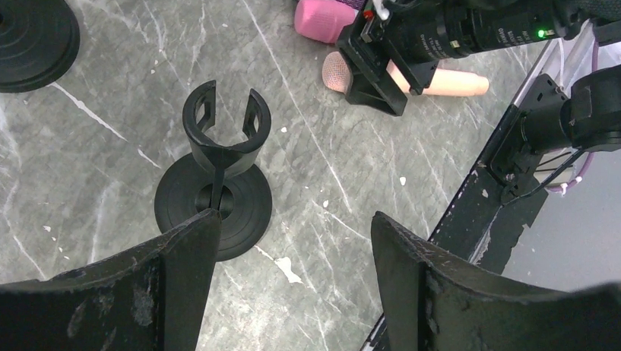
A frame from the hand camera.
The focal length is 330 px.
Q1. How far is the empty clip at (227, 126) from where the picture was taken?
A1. About 34.6 centimeters.

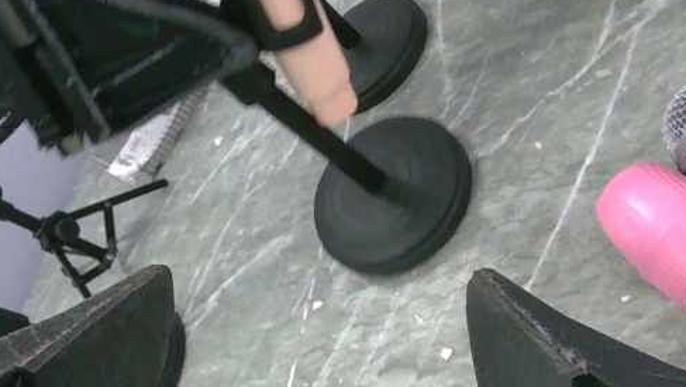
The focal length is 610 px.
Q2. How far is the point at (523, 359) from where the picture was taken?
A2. About 10.1 centimeters.

